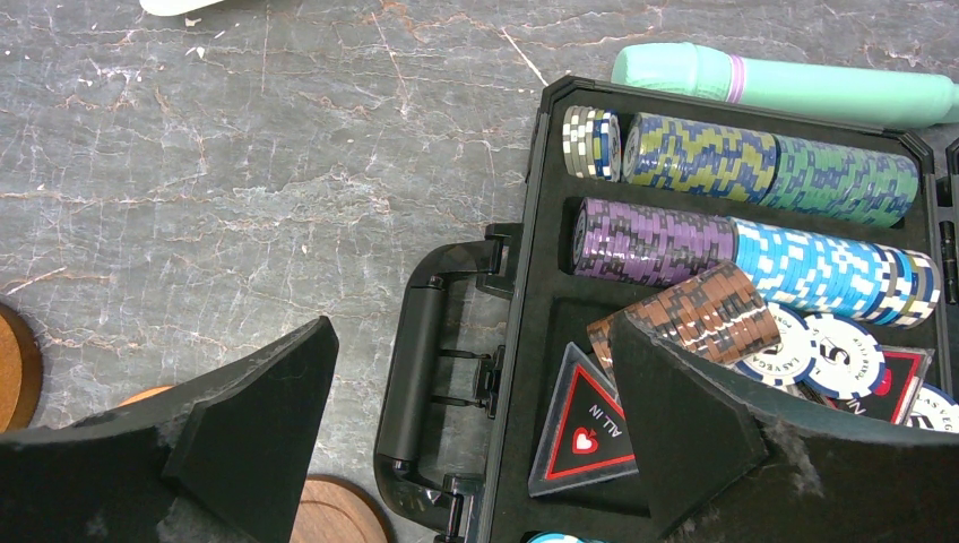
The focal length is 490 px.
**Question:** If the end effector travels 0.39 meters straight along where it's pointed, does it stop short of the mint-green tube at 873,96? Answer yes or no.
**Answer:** no

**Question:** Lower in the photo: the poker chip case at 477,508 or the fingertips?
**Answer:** the poker chip case at 477,508

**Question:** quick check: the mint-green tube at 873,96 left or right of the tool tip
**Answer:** right

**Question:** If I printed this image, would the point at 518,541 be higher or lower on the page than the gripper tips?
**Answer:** lower

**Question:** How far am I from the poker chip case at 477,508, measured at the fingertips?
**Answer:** 106 millimeters

